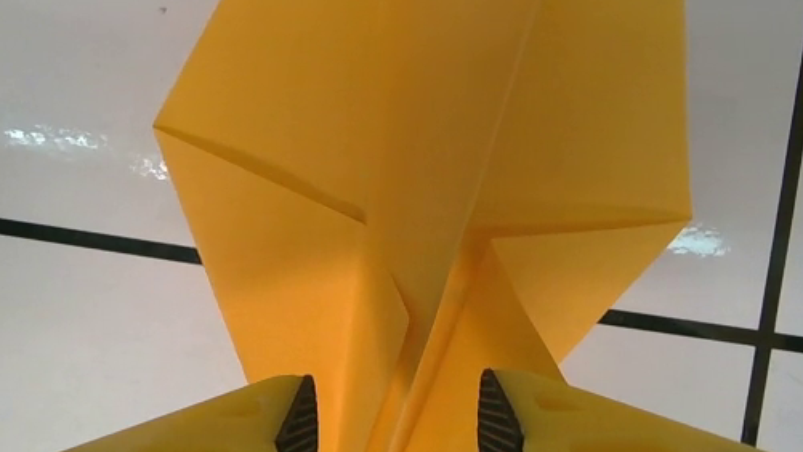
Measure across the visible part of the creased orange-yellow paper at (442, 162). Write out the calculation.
True size ≈ 12.3 cm
Endpoints: (170, 171), (684, 155)
Apparent size = √((684 - 170)² + (171 - 155)²) = 514 px
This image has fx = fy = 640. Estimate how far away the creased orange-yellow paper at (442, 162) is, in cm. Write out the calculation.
Distance = focal length · true size / apparent size = 640 · 12.3 / 514 = 15.3 cm
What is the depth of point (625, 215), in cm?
15.0
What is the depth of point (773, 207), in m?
0.151
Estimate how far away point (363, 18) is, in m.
0.149
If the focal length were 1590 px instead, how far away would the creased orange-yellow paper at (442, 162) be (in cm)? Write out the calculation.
Distance = focal length · true size / apparent size = 1590 · 12.3 / 514 = 38.0 cm
